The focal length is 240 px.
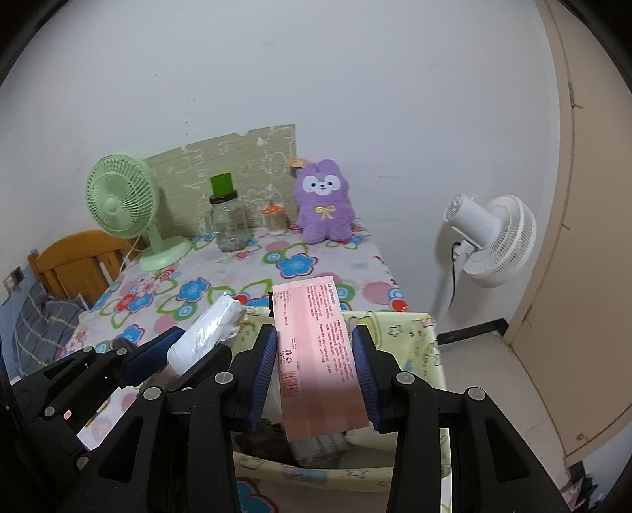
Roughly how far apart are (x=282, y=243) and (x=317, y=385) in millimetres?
502

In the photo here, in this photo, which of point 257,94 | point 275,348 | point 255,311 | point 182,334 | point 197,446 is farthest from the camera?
point 257,94

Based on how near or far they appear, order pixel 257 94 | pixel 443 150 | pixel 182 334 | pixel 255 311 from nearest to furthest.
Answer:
pixel 182 334 → pixel 255 311 → pixel 257 94 → pixel 443 150

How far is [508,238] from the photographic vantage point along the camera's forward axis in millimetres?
465

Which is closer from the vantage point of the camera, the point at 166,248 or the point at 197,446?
the point at 197,446

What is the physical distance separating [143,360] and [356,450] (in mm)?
194

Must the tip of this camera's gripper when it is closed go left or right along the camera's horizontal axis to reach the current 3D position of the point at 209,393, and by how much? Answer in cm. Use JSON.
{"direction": "left", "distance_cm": 3.5}

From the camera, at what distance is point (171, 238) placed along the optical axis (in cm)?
64.9

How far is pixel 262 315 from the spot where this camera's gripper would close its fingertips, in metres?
0.12

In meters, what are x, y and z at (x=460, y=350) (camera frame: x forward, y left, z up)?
(1.053, -0.763, -0.416)

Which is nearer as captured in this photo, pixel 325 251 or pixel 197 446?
pixel 197 446

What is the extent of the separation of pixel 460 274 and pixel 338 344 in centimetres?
67.9

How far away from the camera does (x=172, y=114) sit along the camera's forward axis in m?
0.49

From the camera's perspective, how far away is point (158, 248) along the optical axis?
1.898ft

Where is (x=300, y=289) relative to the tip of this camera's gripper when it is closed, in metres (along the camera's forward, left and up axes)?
(0.016, 0.009, 0.025)

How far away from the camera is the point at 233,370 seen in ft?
0.27

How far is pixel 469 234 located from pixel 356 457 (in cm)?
60.3

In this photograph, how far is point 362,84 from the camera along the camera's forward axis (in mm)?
491

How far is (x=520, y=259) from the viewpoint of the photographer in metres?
0.44

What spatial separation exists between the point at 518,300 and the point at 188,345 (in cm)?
141.1

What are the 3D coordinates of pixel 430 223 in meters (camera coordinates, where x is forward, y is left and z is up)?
(0.719, -0.378, 0.155)

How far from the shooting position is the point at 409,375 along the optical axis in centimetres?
7.6

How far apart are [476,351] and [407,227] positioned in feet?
2.77

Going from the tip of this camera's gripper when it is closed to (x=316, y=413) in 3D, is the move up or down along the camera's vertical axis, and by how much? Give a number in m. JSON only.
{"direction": "down", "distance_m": 0.028}

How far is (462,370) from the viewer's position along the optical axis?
3.137 ft

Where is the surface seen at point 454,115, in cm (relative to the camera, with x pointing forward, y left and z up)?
(52.6, -41.6, 46.1)
